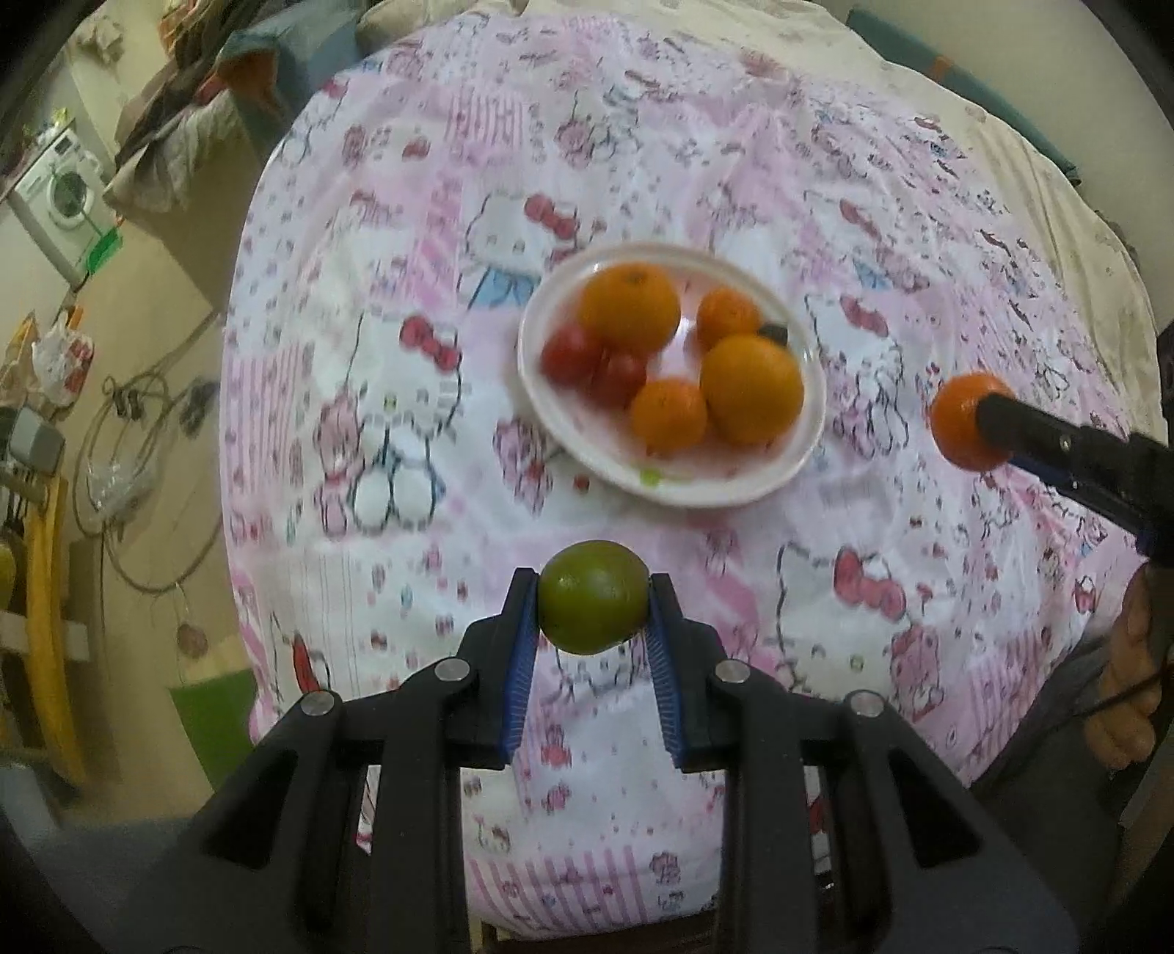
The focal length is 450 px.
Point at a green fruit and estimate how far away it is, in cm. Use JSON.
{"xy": [593, 591], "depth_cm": 10.6}
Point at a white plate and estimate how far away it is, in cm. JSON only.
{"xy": [711, 475], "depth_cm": 25.2}
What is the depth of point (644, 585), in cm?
11.3
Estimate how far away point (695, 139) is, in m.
0.390
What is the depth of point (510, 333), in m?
0.274
